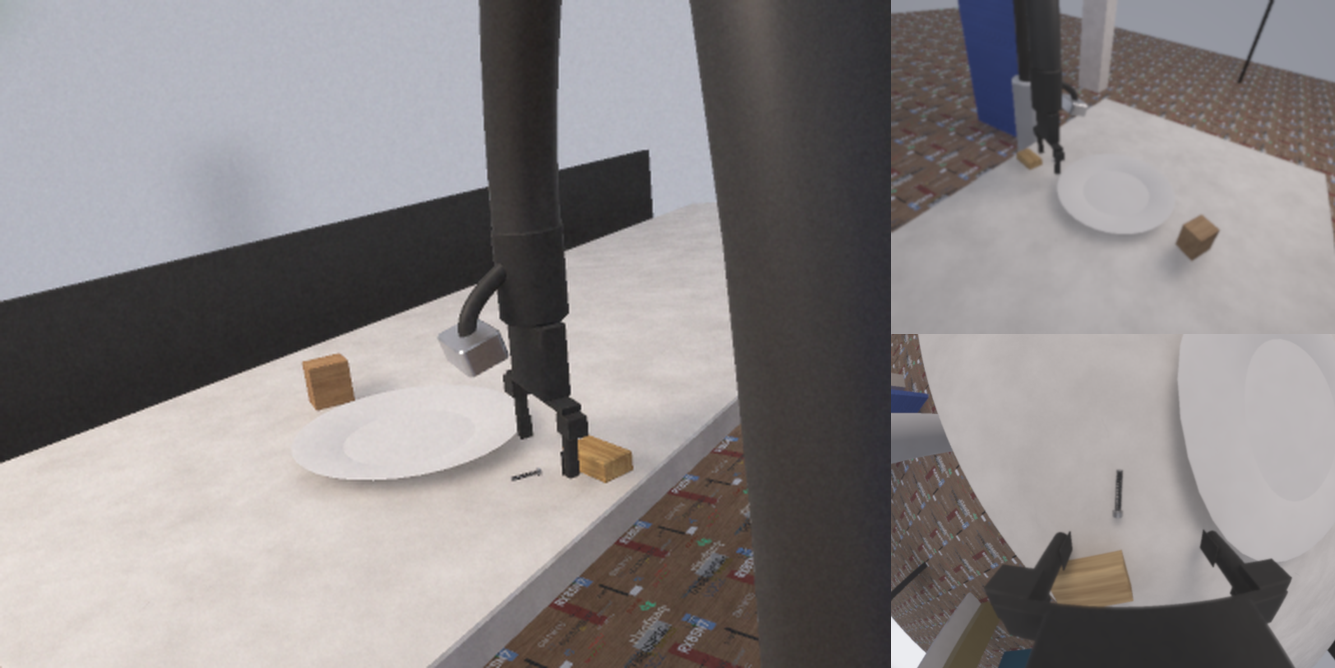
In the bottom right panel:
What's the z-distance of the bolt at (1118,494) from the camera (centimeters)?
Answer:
roughly 11 cm
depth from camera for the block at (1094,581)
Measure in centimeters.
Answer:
roughly 11 cm
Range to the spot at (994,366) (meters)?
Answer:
roughly 0.09 m
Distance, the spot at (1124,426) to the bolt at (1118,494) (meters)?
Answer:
roughly 0.04 m
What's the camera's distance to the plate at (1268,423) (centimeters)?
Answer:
roughly 9 cm
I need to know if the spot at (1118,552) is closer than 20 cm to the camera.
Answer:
yes
